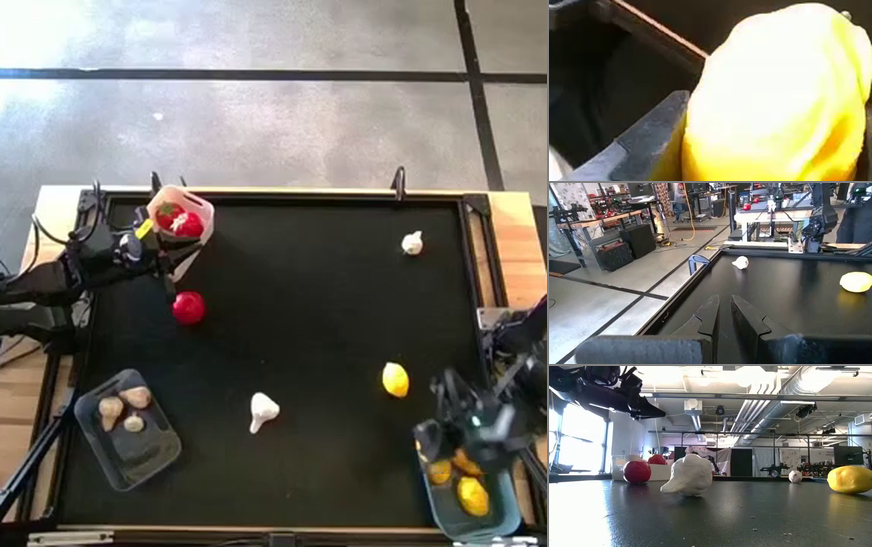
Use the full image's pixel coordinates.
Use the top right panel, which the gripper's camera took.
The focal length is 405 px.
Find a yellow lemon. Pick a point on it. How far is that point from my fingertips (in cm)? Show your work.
Where the fingertips would meet: pixel (778, 108), depth ≈ 10.9 cm
Yellow lemon: pixel (776, 124), depth ≈ 8.3 cm
Forward = object depth − fingertip depth = 8.3 − 10.9 = -2.6 cm
Right of the fingertips ≈ -0.3 cm
Down from the fingertips ≈ -0.1 cm
Total distance = √(forward² + right² + down²) = √((-2.6)² + (-0.3)² + (-0.1)²) = 2.6 cm
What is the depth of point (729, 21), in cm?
32.9
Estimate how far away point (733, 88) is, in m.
0.09
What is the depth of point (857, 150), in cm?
8.9
